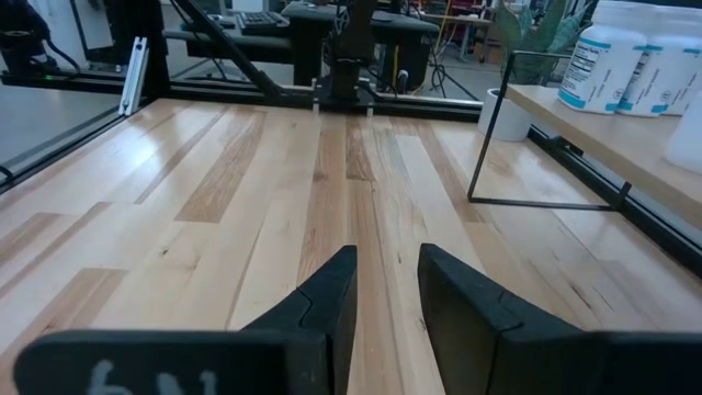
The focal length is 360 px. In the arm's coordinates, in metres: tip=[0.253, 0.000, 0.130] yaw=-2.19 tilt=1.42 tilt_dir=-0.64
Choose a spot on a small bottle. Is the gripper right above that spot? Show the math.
Small bottle: at (612, 43)
Going straight down, the gripper lands: below the picture
Gap right in the picture ≈ 0.189 m
Gap up in the picture ≈ 0.217 m
Picture right, in the arm's axes = (cos(yaw), sin(yaw)) = (cos(-2.19), sin(-2.19)) = (-0.580, -0.814)
Picture up, in the arm's axes = (-sin(yaw), cos(yaw)) = (0.814, -0.580)
Move = gap right × picture right + gap up × picture up = 0.189 × (-0.580, -0.814) + 0.217 × (0.814, -0.580) = (0.067, -0.280) m
Target = tip + move = (0.253, 0.000) + (0.067, -0.280) = (0.320, -0.280) m
Distance to move = √(0.067² + (-0.280)²) = 0.288 m
Lined up (within 0.02 m)? 0.288 ≥ 0.02, so no
